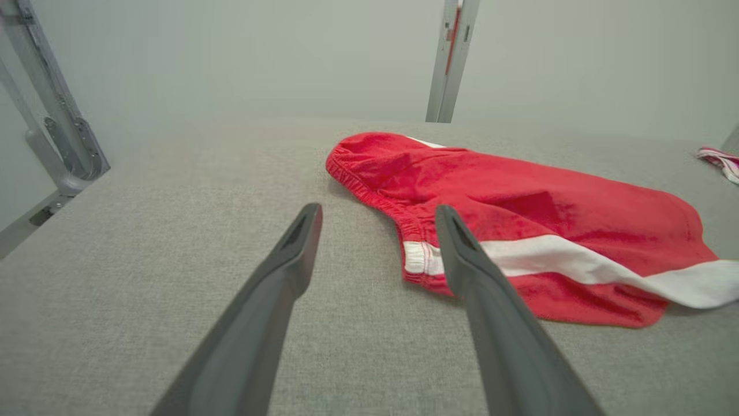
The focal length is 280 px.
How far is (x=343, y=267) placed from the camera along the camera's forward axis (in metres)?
0.219

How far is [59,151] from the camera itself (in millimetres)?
771

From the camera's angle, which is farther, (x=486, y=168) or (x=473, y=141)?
(x=473, y=141)

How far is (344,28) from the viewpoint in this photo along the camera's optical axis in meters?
0.668

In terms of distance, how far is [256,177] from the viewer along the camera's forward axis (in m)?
0.310

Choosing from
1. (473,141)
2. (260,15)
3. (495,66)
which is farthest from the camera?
(495,66)

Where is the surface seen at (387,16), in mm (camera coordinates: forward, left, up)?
(656, -40, 430)

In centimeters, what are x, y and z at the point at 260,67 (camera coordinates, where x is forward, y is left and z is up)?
(71.5, 28.5, 33.6)

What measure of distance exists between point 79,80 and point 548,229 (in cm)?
110.6

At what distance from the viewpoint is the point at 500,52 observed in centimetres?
70.7

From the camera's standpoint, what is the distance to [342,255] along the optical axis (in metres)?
0.227

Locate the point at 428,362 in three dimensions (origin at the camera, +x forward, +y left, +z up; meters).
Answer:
(0.174, -0.036, -0.104)

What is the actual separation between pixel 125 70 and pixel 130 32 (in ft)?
0.336

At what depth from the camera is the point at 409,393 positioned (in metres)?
0.162

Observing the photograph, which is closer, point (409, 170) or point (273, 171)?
point (409, 170)

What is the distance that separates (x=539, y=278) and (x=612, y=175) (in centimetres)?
24.7

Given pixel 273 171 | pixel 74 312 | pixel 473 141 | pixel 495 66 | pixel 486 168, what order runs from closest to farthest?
pixel 74 312, pixel 486 168, pixel 273 171, pixel 473 141, pixel 495 66

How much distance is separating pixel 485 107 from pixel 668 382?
0.737 metres

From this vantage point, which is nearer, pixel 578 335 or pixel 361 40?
pixel 578 335

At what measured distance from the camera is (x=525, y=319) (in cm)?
6.3

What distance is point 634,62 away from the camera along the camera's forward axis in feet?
2.375

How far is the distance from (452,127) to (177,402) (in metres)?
0.467

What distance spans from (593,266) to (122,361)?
31.7 cm
